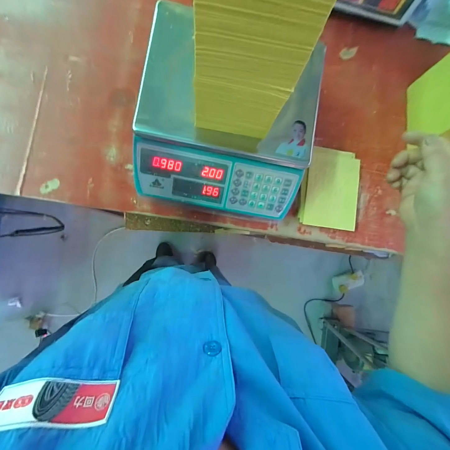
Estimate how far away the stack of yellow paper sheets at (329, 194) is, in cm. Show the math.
Edge pixels: (335, 149), (325, 228)
True size: about 17.1 cm
Size in pixels = sqrt((335 - 325)^2 + (228 - 149)^2) = 80 px
Focal length: about 220 px
Distance from the camera = focal length * true size / size in pixels = 220 * 17.1 / 80 = 47.0 cm
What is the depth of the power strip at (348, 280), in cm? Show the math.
Edge pixels: (332, 287), (364, 276)
True size: about 21.9 cm
Size in pixels = sqrt((364 - 332)^2 + (287 - 276)^2) = 34 px
Distance from the camera = focal length * true size / size in pixels = 220 * 21.9 / 34 = 141.7 cm
